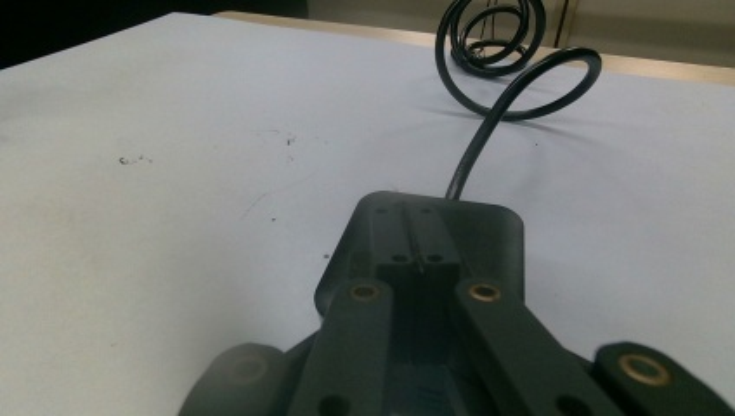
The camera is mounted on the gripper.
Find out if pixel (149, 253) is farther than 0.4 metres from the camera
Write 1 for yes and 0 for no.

0

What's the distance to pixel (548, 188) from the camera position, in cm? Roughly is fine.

~22 centimetres

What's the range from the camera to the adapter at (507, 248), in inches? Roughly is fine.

~4 inches

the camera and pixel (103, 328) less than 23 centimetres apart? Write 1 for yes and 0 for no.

1

